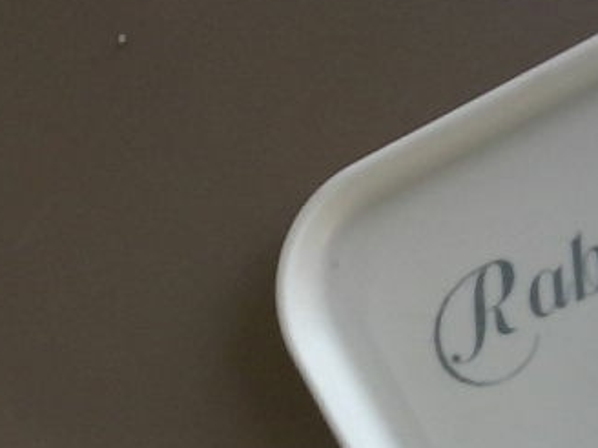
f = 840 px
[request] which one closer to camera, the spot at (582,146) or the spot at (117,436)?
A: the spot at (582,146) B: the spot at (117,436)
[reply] A
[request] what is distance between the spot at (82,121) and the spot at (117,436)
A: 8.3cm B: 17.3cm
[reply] A
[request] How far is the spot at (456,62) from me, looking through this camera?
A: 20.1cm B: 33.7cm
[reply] A
